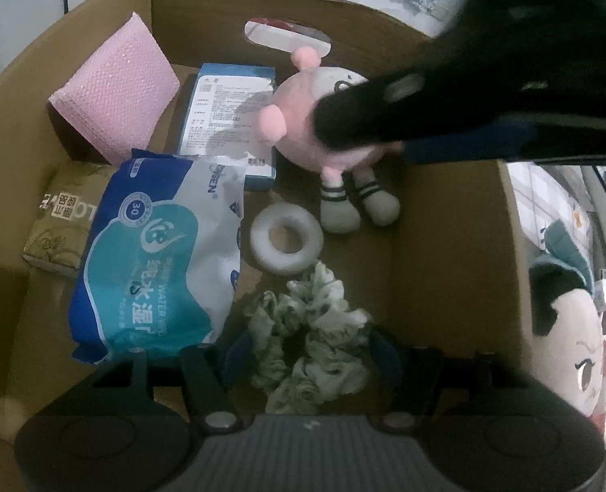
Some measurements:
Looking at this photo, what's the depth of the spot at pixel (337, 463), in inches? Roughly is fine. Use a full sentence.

Seen from the camera, the spot at pixel (337, 463) lies at a depth of 2 inches.

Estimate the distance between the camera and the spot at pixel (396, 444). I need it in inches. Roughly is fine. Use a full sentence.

From the lens, the spot at pixel (396, 444) is about 2 inches away.

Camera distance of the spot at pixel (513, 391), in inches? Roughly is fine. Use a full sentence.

From the lens, the spot at pixel (513, 391) is about 2 inches away.

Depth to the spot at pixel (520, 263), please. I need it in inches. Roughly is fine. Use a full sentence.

The depth at the spot at pixel (520, 263) is 4 inches.

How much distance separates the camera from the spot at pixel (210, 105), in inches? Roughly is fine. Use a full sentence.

Relative to the camera, the spot at pixel (210, 105) sits at a depth of 8 inches.

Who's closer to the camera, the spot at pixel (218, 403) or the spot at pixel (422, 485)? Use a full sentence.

Comparing the spot at pixel (218, 403) and the spot at pixel (422, 485), the smaller distance from the camera belongs to the spot at pixel (422, 485).

